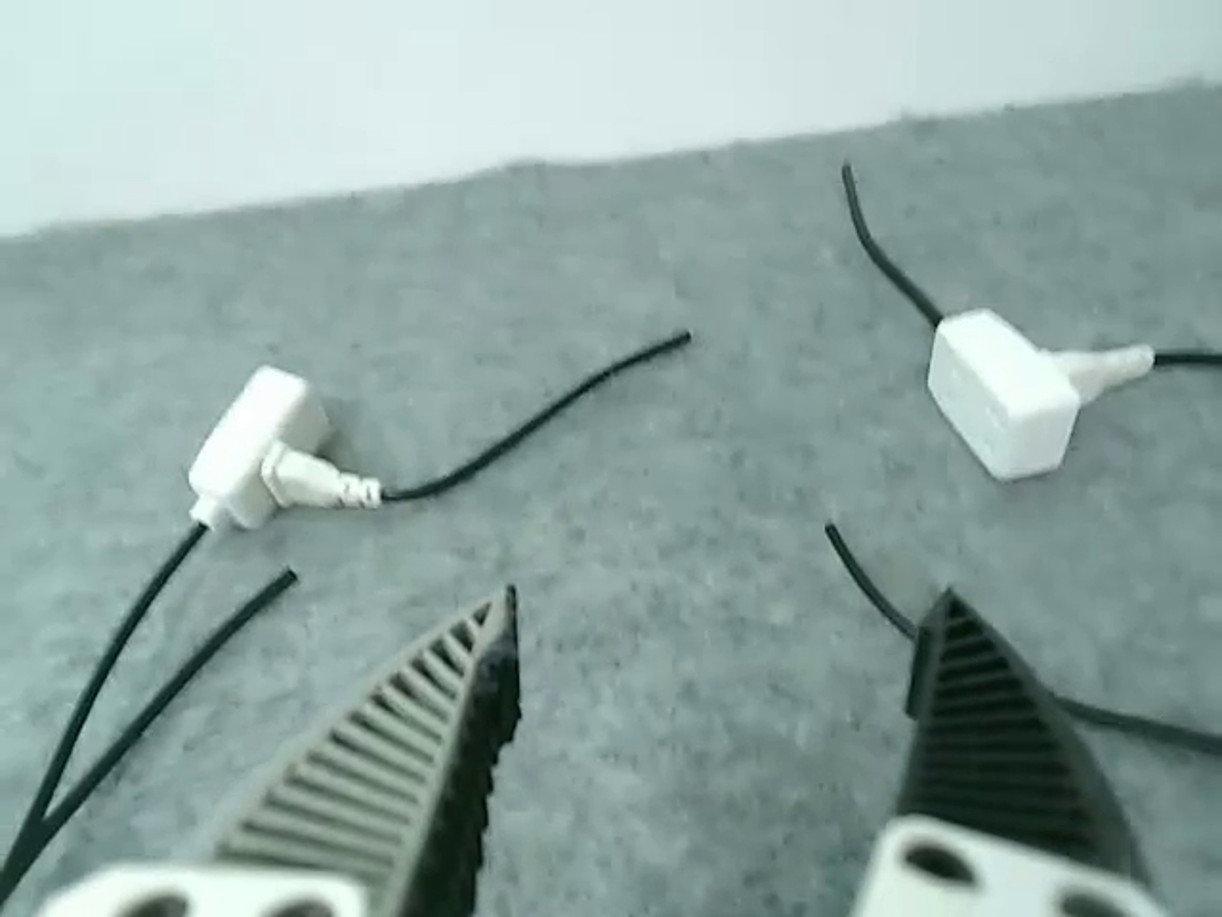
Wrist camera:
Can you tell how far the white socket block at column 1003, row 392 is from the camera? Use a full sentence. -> Seen from the camera, the white socket block at column 1003, row 392 lies at a depth of 24.4 cm.
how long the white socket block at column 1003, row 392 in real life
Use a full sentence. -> The estimated length of the white socket block at column 1003, row 392 is 5.5 cm.
